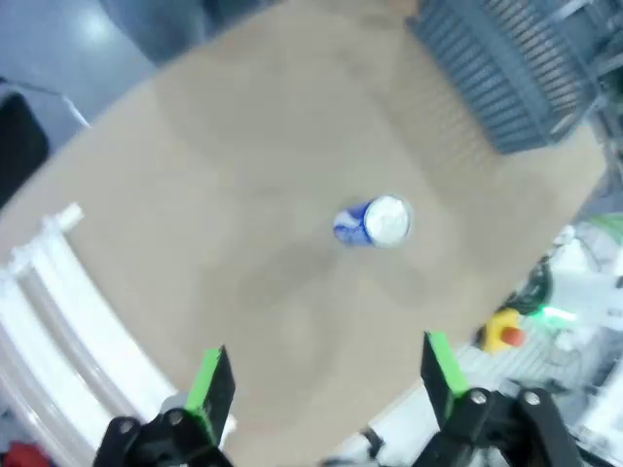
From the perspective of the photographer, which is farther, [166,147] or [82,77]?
[82,77]

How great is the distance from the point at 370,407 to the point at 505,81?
50.4 cm

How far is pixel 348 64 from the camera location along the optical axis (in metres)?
0.462

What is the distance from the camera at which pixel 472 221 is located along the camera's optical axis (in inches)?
20.05

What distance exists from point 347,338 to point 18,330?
1.604ft

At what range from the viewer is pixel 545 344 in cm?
72.0

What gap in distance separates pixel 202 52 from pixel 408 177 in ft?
1.132

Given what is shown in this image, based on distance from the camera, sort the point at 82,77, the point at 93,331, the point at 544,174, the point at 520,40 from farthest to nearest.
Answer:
the point at 82,77, the point at 544,174, the point at 520,40, the point at 93,331

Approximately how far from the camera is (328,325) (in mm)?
469

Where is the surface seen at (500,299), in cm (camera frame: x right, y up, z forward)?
(30.2, -7.9, 52.8)

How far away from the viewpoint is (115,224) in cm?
40.8

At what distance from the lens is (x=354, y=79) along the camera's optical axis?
46.5cm

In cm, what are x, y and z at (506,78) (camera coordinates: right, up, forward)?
(25.2, 23.2, 38.6)

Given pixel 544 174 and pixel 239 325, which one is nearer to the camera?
pixel 239 325

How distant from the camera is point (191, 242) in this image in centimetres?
43.0

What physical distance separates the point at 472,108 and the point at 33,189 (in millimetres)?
675

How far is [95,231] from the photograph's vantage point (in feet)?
1.320

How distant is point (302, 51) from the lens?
449 millimetres

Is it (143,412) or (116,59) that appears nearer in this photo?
(143,412)

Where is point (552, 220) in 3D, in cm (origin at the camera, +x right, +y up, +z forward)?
(43.0, 5.7, 54.7)

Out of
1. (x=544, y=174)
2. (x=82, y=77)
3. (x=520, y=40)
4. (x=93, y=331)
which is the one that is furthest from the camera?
(x=82, y=77)

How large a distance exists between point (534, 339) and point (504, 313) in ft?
0.602

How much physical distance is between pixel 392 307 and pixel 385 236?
6.81 inches
